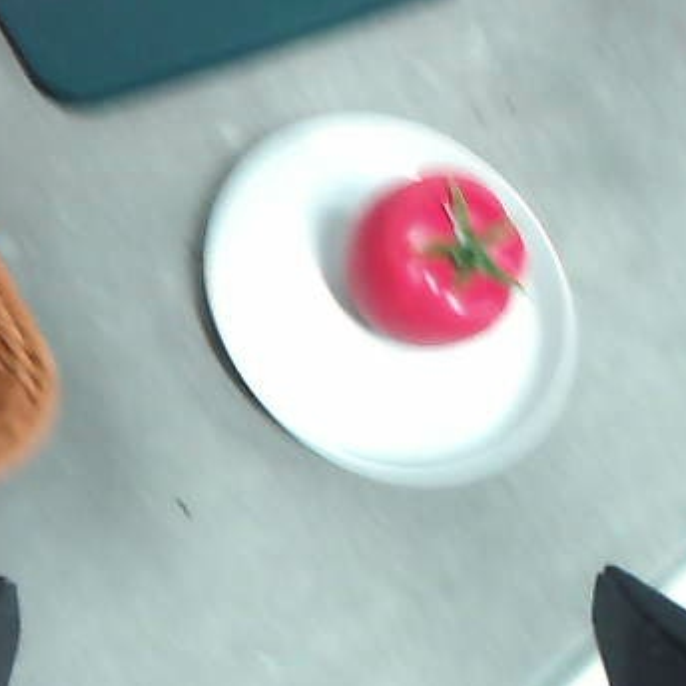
In which horizontal direction in the image should the gripper be moved to increase its clearance from the plate near <399, 413>?
Left.
In the camera image, which side of the gripper is the tomato near <439, 250> on: left or right?
Right.
Quick one: in the image, is the tomato near <439, 250> down or up from the plate near <399, 413>?
Up.
